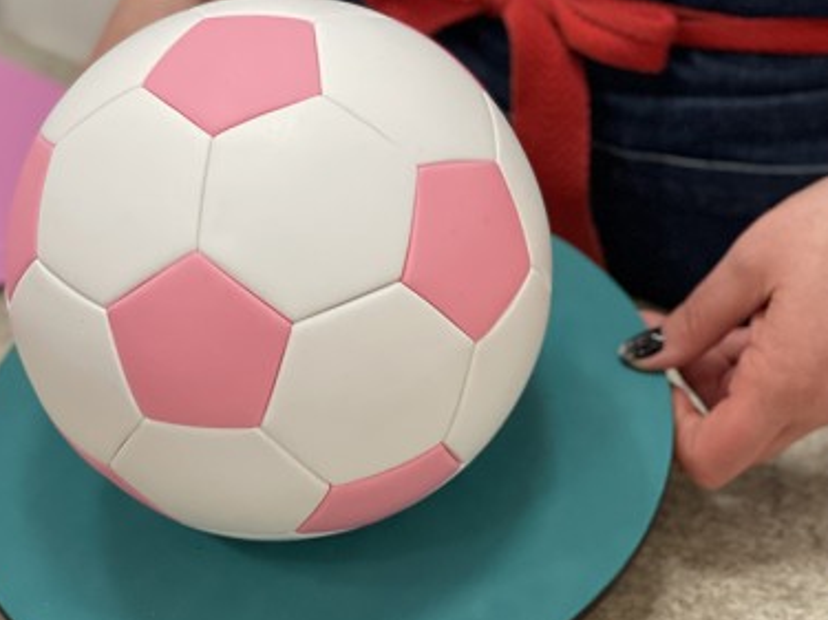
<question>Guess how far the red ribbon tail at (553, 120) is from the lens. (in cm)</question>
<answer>The red ribbon tail at (553, 120) sits about 95.1 cm away.</answer>
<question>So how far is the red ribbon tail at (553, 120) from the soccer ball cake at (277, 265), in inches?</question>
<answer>That's roughly 10.0 in.</answer>
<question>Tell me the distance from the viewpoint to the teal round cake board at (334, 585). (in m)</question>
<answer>0.821 m from the camera.</answer>
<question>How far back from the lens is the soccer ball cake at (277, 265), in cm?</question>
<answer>Maybe 73.0 cm.</answer>
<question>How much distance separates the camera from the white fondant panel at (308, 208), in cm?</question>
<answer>Approximately 73.1 cm.</answer>
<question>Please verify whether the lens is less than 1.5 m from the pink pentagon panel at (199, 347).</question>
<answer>Yep.</answer>
